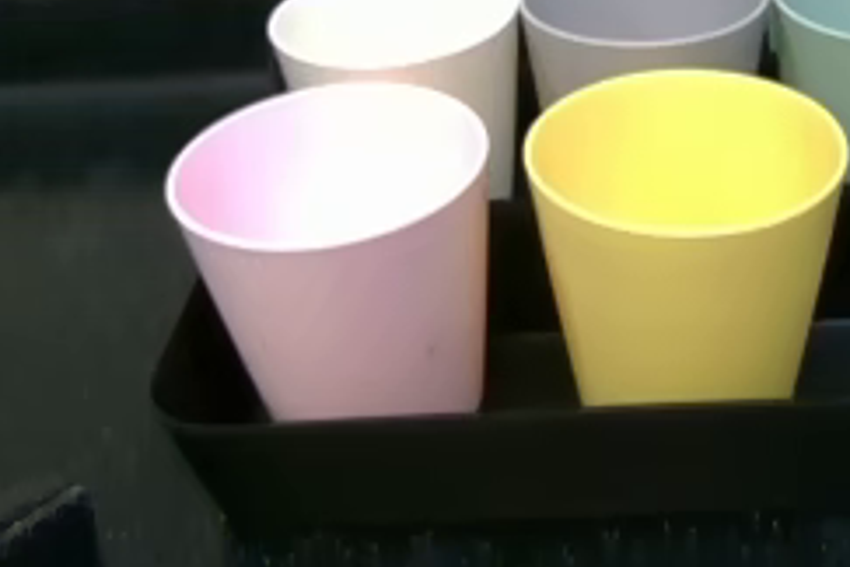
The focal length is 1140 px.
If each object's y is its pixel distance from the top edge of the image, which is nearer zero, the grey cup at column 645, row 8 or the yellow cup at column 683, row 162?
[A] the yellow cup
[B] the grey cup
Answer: [B] the grey cup
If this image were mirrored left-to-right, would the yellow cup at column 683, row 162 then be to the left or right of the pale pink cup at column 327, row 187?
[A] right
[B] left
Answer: [B] left
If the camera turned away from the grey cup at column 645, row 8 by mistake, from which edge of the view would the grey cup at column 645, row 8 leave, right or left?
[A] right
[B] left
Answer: [A] right
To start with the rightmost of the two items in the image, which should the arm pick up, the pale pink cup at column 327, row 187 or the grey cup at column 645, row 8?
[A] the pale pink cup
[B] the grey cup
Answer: [B] the grey cup
